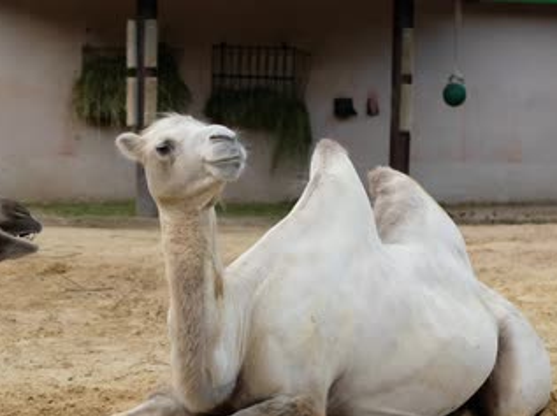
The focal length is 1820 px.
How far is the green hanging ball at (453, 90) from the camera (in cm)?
1885.9
